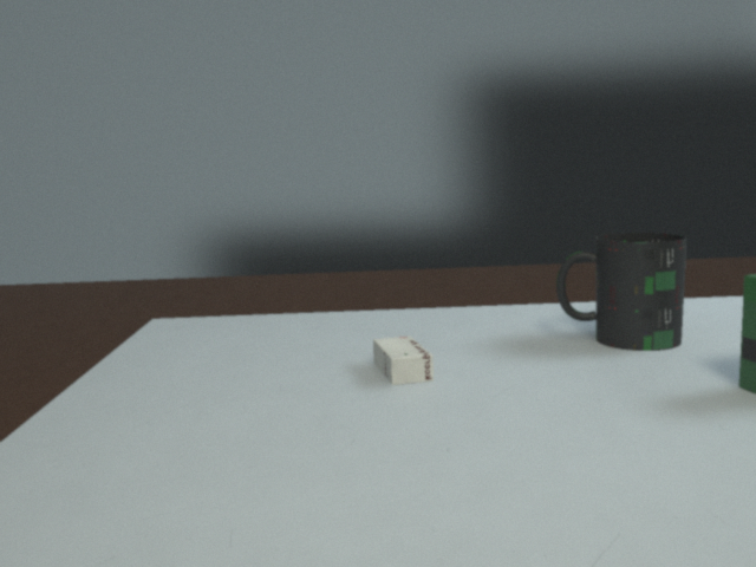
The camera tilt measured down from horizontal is 10°.
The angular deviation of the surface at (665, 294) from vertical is 1°.
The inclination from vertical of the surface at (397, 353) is 88°.
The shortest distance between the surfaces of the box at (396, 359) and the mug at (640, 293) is 17.5 cm.
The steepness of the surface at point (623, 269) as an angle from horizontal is 89°.
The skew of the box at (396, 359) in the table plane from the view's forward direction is 12°.
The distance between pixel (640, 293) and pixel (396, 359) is 26.8 cm.
